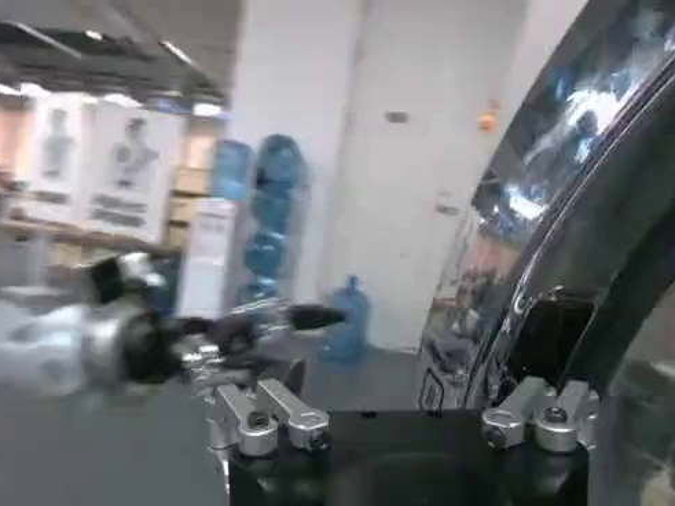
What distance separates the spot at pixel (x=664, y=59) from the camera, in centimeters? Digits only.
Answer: 13.5
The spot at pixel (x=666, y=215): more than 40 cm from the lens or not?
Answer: no
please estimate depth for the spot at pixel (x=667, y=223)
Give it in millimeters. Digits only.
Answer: 154
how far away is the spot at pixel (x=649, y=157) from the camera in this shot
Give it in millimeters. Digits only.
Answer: 146
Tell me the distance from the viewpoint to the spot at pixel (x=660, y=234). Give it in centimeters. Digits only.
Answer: 15.6
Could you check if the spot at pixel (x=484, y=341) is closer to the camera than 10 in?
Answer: yes
